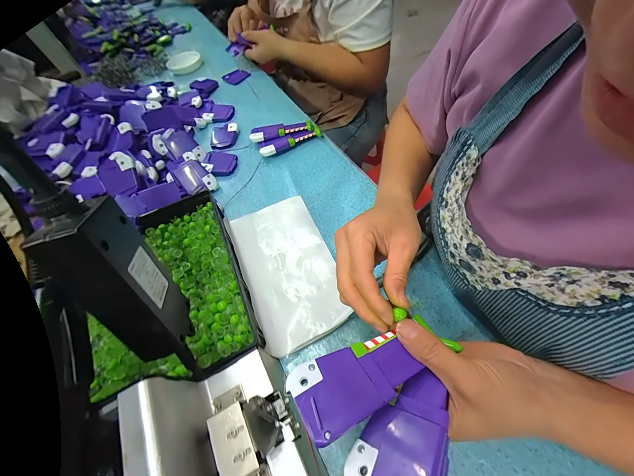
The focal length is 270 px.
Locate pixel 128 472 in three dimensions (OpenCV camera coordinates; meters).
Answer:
(-0.106, 0.132, 0.149)

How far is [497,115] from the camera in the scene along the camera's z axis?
203 millimetres

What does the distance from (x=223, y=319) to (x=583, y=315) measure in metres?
0.313

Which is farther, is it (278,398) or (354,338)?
(354,338)

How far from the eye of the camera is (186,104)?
0.597m

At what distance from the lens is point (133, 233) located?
0.187 metres

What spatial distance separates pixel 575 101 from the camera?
6.17 inches

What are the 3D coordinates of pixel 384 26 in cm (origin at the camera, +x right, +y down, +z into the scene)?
(15.5, -48.3, 60.8)

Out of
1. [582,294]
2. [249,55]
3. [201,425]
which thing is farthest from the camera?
[249,55]

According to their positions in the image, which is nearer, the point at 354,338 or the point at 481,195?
the point at 481,195

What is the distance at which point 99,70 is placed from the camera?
85.2 centimetres

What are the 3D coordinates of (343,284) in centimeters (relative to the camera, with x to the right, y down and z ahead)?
(2.2, 3.9, 22.5)

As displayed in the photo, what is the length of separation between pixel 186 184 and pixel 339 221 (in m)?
0.274

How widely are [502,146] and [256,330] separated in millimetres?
276

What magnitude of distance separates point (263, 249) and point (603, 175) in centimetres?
34.0

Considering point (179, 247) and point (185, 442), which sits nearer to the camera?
point (185, 442)

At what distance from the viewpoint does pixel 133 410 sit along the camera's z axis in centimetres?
16.7

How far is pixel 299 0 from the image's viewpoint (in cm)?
65.7

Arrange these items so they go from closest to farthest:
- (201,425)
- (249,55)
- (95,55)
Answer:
(201,425) → (249,55) → (95,55)

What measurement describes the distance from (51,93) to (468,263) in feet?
2.776

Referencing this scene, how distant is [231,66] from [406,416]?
0.825m

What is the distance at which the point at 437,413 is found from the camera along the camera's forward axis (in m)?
0.174

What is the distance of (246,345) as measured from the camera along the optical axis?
0.893 ft
